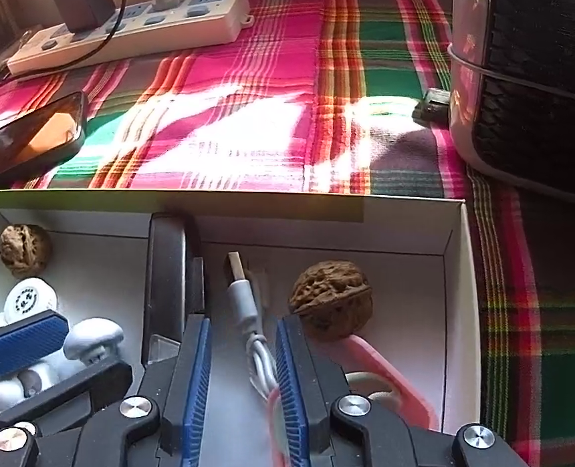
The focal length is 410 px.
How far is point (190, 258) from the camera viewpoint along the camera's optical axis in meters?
0.154

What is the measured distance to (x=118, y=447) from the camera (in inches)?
2.47

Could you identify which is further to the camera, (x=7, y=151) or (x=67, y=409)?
(x=7, y=151)

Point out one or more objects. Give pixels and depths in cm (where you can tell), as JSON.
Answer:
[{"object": "black bar", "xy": [169, 278], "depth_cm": 14.5}, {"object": "white USB cable", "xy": [245, 303]}]

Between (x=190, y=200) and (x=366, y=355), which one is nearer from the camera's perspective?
(x=366, y=355)

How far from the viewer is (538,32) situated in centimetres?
11.9

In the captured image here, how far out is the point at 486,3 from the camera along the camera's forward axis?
0.123 m

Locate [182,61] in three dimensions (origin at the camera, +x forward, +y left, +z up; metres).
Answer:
(0.295, 0.080, 0.135)

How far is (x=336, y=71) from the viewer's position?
0.262m

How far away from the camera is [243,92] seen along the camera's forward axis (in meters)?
0.256

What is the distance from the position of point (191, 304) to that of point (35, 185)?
6.72 inches

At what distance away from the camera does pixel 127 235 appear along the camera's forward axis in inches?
7.49

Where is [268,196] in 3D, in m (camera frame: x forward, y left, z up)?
(0.154, 0.007, 0.014)

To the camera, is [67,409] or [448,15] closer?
[67,409]

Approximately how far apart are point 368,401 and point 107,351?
106 mm

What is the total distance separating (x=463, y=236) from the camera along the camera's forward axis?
0.134 meters

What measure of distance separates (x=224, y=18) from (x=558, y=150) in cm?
25.4

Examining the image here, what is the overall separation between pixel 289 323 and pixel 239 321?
40mm
